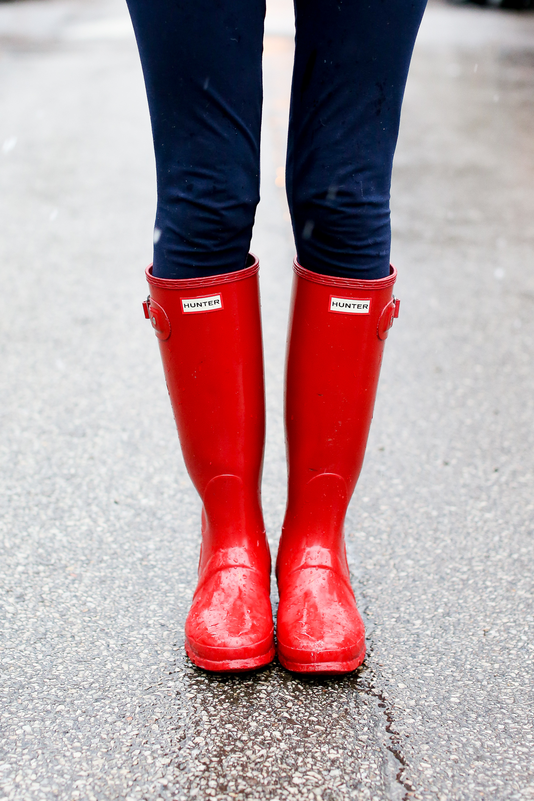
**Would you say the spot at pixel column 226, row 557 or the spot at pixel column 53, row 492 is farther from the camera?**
the spot at pixel column 53, row 492

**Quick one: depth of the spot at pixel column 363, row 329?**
1.23 metres

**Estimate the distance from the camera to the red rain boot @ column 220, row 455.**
1.26 metres

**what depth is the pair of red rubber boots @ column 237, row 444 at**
1.27 metres

